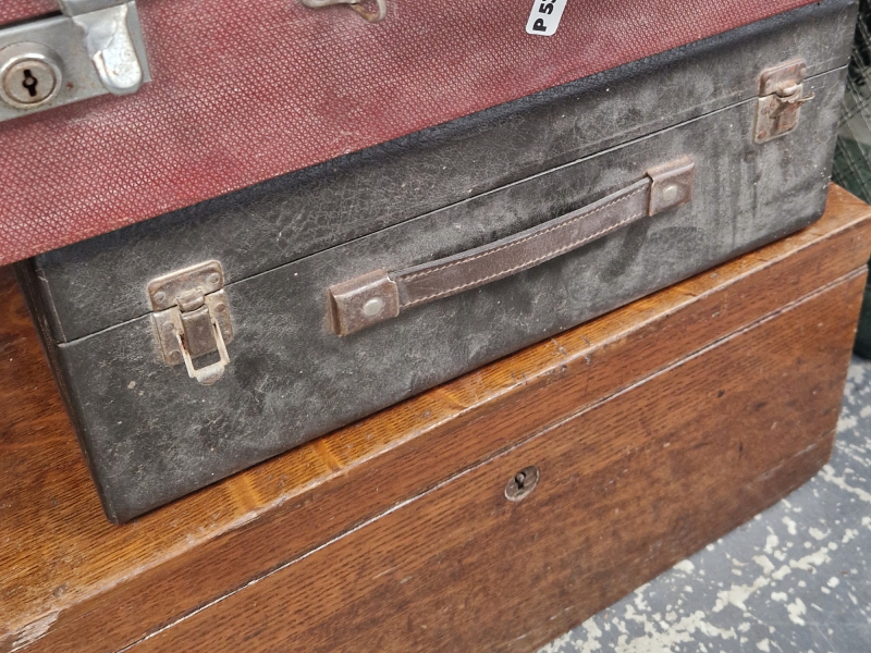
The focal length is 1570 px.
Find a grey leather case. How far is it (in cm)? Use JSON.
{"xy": [381, 245], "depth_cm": 68.4}
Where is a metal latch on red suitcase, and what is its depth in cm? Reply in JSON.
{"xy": [63, 36], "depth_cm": 55.8}
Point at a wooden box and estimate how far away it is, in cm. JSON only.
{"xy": [353, 537], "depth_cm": 73.1}
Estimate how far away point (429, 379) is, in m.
0.740
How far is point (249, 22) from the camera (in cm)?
59.4
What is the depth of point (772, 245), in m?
0.849
